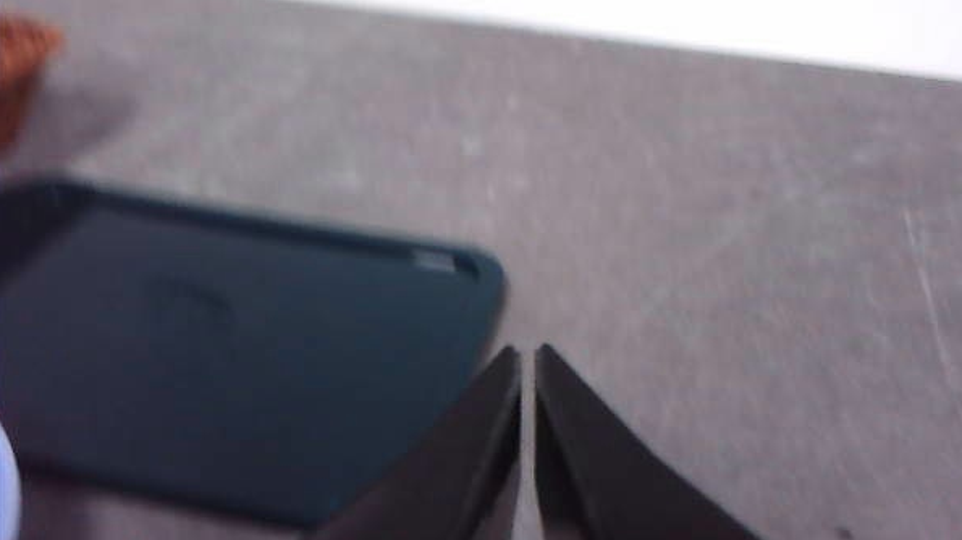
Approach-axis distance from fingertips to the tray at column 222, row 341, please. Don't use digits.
Six inches.
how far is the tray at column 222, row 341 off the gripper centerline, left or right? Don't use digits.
Five inches to the left.
